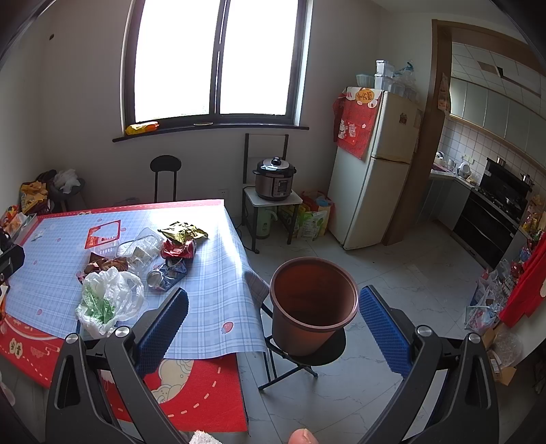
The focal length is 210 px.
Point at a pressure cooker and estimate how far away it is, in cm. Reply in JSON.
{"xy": [275, 179], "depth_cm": 142.9}
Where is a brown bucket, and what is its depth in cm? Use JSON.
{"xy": [312, 301], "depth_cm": 71.2}
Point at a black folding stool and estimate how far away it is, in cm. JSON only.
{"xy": [307, 355], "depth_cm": 64.6}
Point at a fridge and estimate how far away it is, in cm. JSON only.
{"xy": [374, 164], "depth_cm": 134.6}
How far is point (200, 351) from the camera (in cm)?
35.7
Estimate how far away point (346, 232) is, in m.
1.77
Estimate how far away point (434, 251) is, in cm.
194.0
